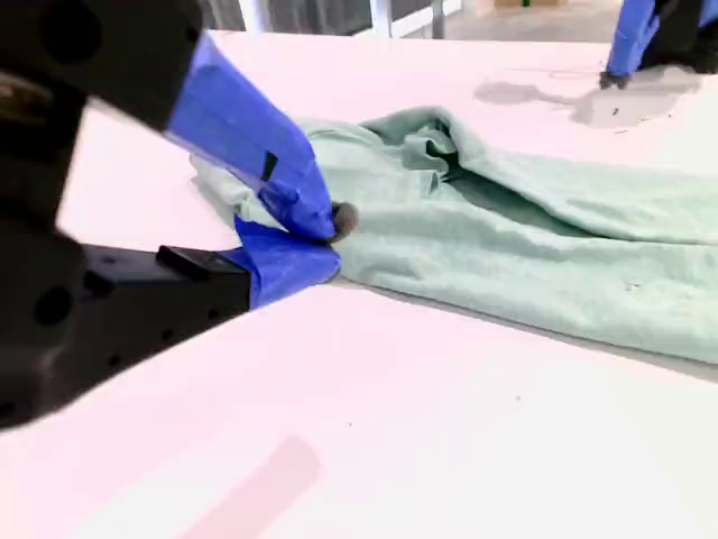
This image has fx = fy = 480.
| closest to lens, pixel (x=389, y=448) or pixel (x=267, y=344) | pixel (x=389, y=448) |
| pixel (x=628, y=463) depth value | 6.1 in |
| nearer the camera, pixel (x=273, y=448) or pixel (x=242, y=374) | pixel (x=273, y=448) |
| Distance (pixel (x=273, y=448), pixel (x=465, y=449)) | 2.5 in |
